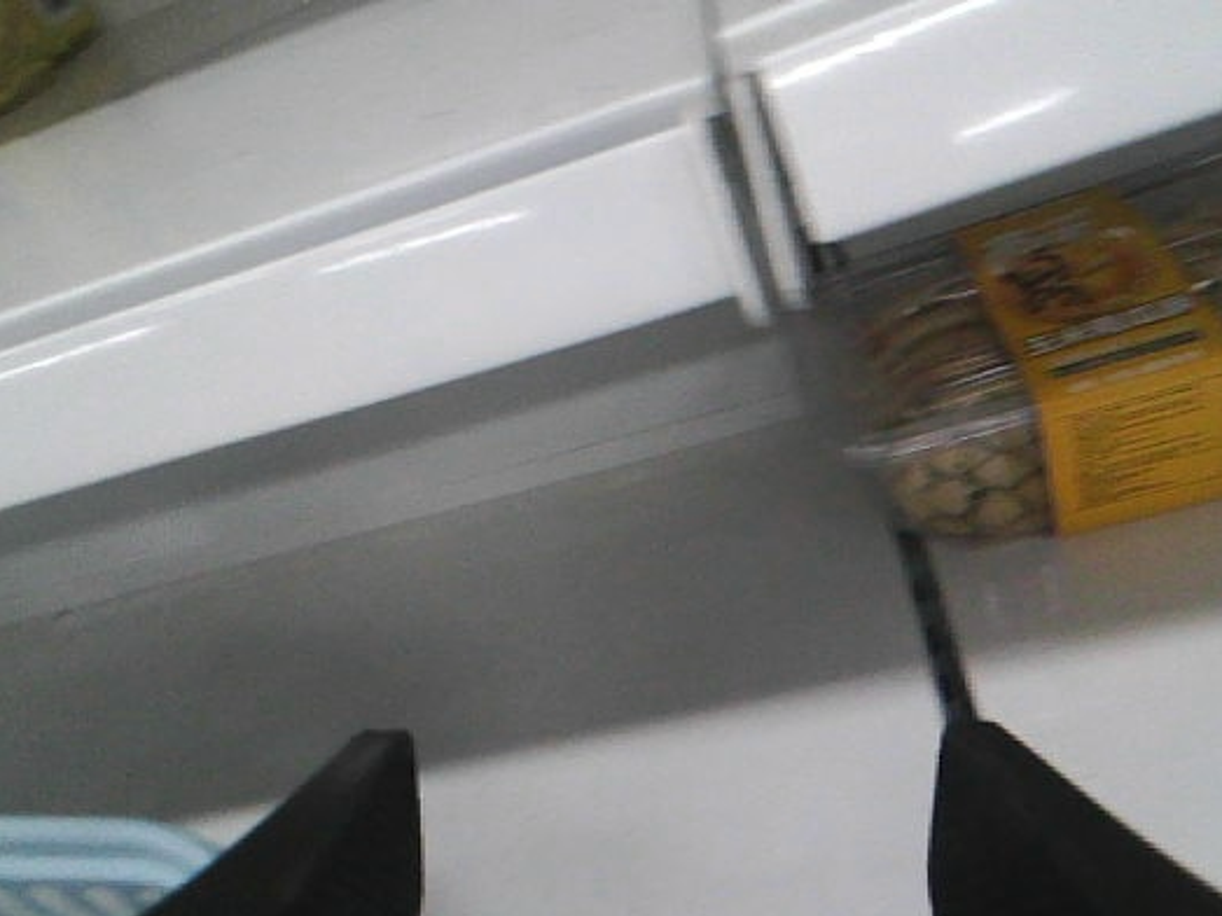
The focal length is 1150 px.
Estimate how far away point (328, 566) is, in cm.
68.9
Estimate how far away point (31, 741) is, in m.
0.661
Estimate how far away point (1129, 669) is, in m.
0.441
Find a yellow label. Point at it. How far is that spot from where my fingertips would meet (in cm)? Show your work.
Where the fingertips would meet: at (667, 813), depth ≈ 12.0 cm
Yellow label: at (1127, 361), depth ≈ 43.2 cm
Forward = object depth - fingertip depth = 43.2 - 12.0 = 31.2 cm
Right of the fingertips ≈ 17.1 cm
Down from the fingertips ≈ -9.1 cm
Total distance = √(forward² + right² + down²) = √(31.2² + 17.1² + (-9.1)²) = 36.7 cm
